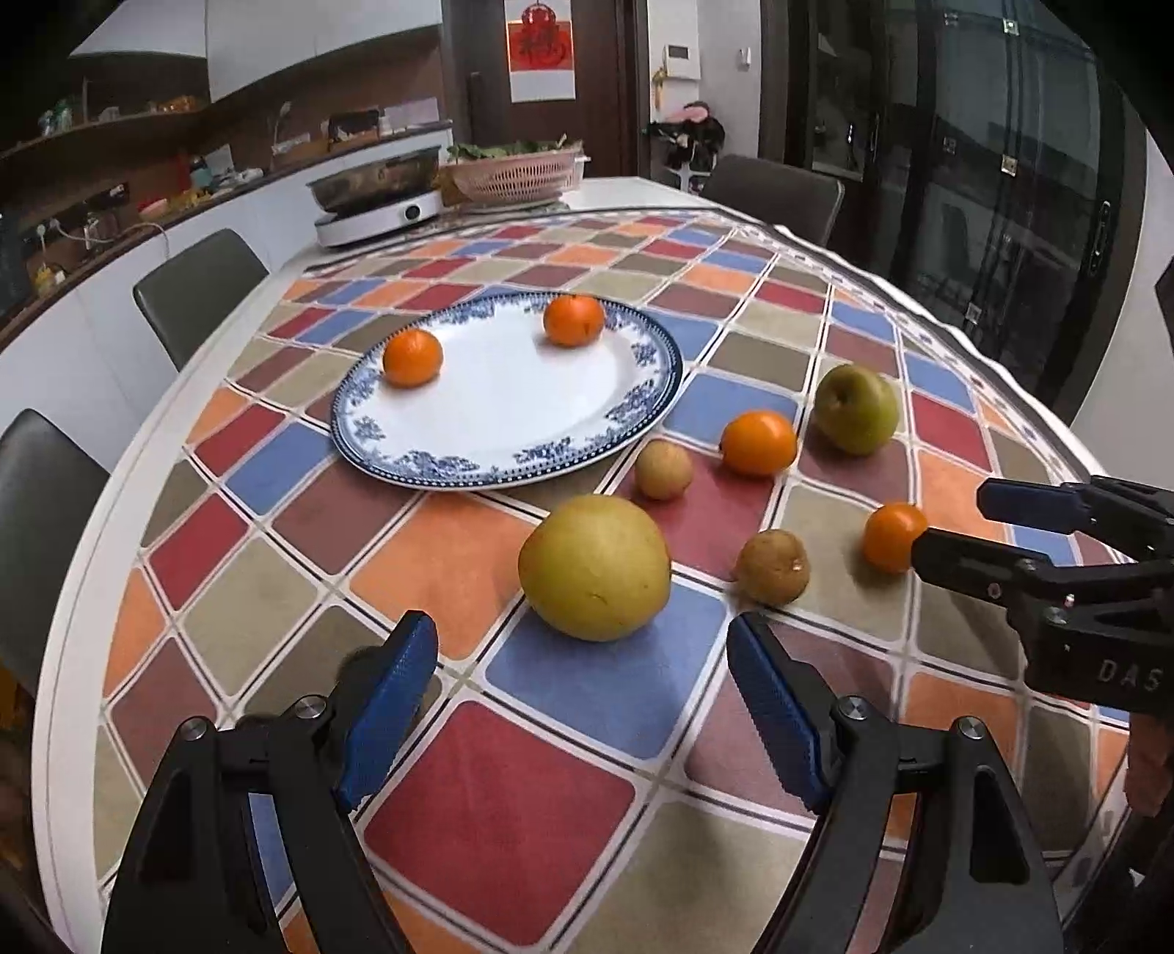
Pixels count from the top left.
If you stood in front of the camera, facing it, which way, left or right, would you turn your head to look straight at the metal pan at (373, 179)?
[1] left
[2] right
[2] right
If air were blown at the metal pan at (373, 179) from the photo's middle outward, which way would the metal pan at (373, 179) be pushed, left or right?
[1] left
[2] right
[1] left
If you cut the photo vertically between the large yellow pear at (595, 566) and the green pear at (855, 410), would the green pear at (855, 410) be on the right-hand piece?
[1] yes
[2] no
[1] yes
